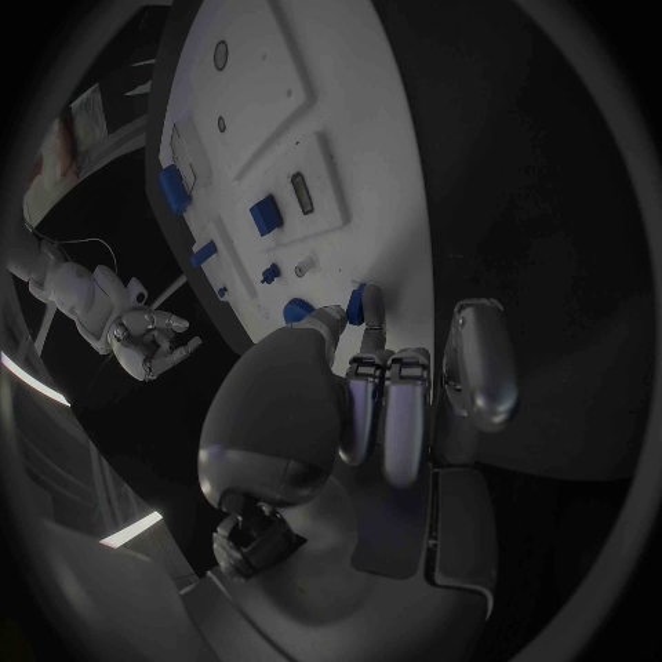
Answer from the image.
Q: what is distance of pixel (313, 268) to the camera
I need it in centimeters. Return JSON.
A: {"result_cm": 17.0}
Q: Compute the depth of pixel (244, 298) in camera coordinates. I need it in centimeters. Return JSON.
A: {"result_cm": 27.2}
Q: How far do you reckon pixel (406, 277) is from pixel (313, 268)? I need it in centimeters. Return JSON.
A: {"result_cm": 8.5}
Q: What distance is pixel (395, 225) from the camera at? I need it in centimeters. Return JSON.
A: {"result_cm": 10.5}
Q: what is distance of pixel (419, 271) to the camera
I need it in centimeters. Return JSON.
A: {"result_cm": 11.3}
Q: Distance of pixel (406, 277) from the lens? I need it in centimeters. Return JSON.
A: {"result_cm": 12.2}
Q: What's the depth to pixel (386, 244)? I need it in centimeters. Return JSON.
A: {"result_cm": 11.6}
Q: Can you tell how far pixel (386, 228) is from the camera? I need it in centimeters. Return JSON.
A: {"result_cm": 11.0}
